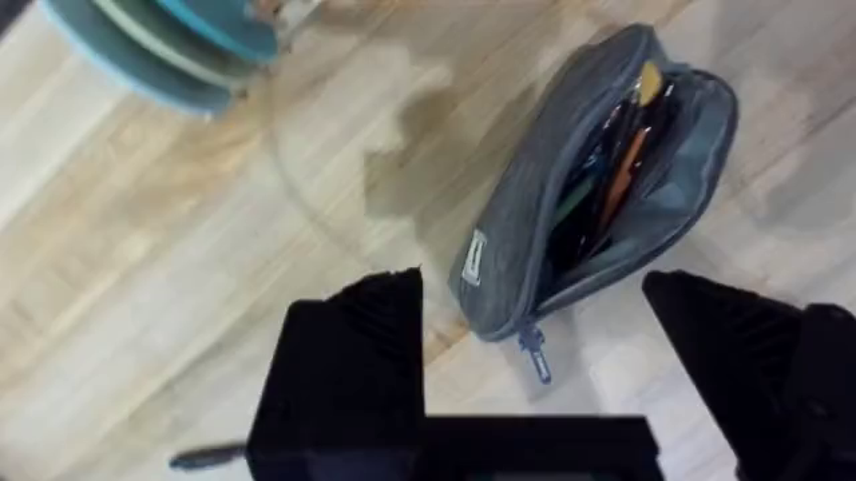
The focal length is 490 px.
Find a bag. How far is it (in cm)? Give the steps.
Pixel: (563, 162)
Edges: (493, 340), (684, 65)
Apparent size = sqrt((684 - 493)^2 + (340 - 65)^2) = 335 px
Physical size: about 22.0 cm
Depth = focal length * physical size / apparent size = 490 * 22.0 / 335 = 32.2 cm
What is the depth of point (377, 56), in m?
0.36
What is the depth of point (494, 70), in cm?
35.7
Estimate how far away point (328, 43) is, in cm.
35.5
